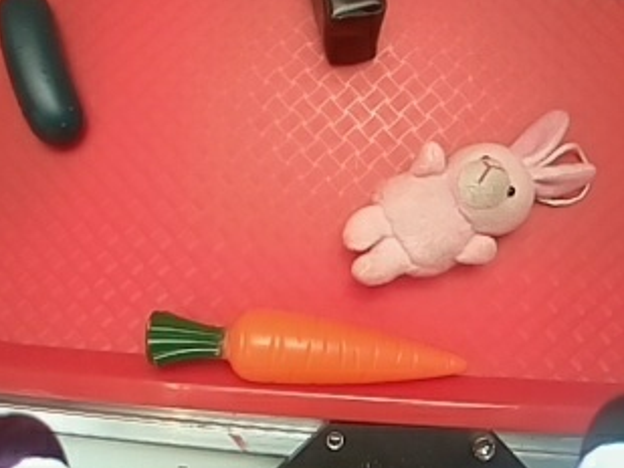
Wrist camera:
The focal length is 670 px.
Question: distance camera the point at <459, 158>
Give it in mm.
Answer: 257 mm

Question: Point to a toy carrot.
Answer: <309, 345>

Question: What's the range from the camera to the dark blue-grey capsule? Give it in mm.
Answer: 270 mm

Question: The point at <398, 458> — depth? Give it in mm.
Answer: 254 mm

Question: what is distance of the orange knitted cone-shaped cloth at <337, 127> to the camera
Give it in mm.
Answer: no orange knitted cone-shaped cloth visible

